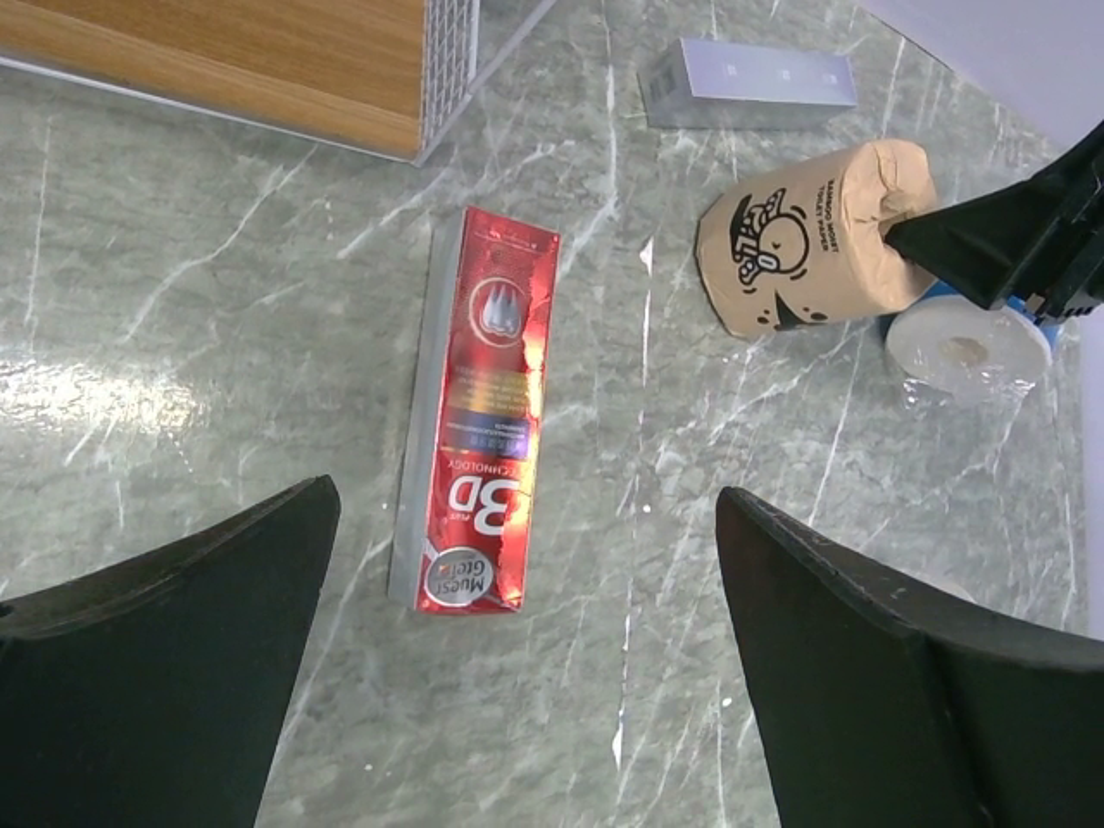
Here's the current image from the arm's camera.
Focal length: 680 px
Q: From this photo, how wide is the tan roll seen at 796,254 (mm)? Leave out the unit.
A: 116
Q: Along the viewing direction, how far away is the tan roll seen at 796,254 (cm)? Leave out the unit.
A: 39.0
